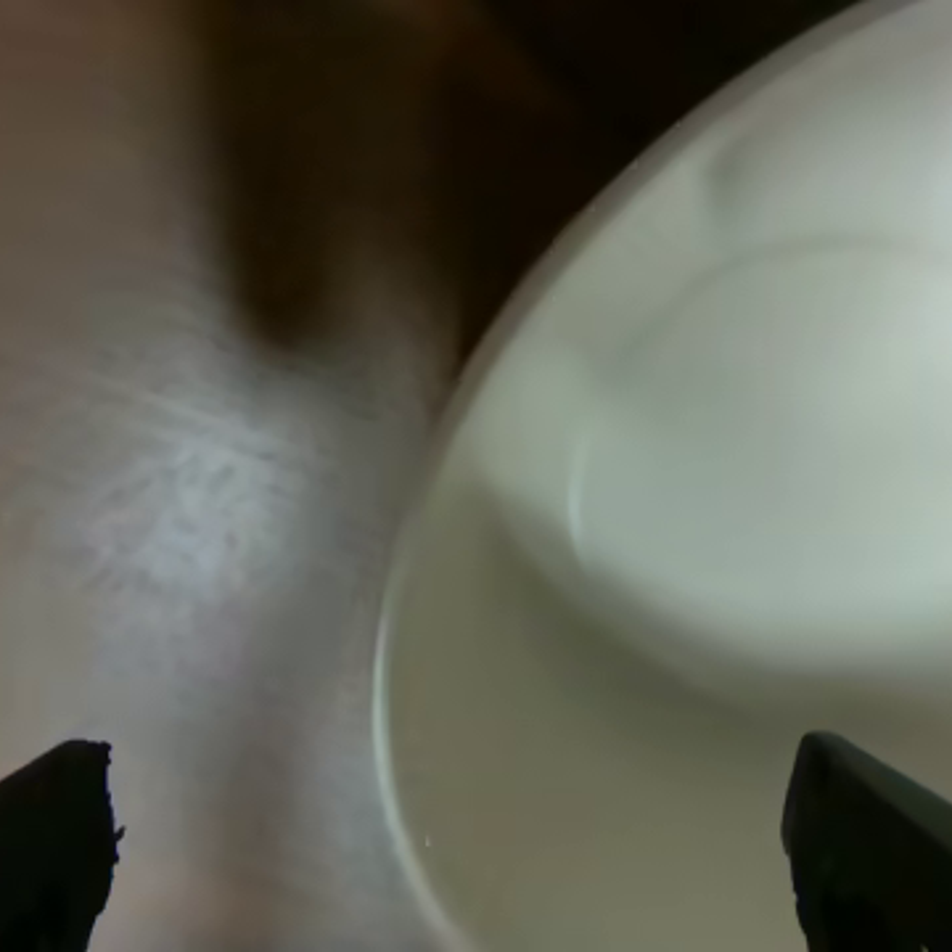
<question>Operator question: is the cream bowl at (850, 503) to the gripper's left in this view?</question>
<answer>no</answer>
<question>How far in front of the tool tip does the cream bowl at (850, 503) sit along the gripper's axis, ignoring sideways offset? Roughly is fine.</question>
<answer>It's 8 centimeters.</answer>
